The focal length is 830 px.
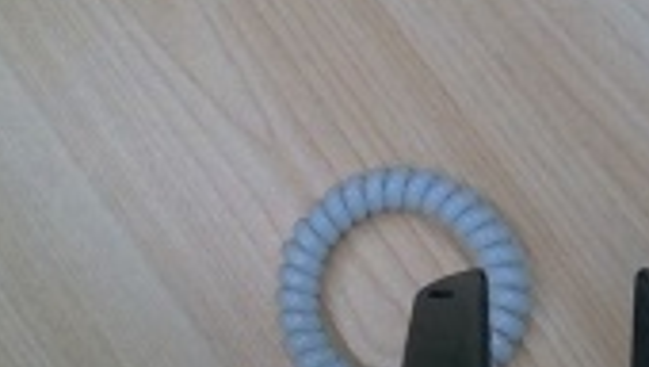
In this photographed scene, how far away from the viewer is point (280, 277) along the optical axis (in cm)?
17.7

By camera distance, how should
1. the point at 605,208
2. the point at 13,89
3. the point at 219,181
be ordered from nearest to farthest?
the point at 605,208, the point at 219,181, the point at 13,89

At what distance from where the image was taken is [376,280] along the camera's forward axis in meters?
0.177

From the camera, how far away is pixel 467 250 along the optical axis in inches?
6.79

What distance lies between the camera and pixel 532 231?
169 millimetres

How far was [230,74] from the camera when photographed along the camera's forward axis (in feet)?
0.644

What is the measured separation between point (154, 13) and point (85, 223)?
50 mm

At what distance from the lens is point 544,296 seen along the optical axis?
0.165m

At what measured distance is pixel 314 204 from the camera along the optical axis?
18.4 cm

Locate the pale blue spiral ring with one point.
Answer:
(398, 280)

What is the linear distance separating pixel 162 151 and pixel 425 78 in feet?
0.202

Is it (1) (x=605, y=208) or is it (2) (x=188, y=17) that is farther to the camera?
(2) (x=188, y=17)

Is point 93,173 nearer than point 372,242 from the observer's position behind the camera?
No

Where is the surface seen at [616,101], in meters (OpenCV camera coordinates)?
(0.060, -0.017, 0.167)

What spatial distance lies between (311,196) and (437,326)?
0.097 metres

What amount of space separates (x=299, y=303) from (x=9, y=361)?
2.82 inches

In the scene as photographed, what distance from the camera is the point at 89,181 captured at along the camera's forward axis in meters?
0.203

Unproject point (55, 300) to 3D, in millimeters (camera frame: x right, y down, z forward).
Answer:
(-59, 27, 200)
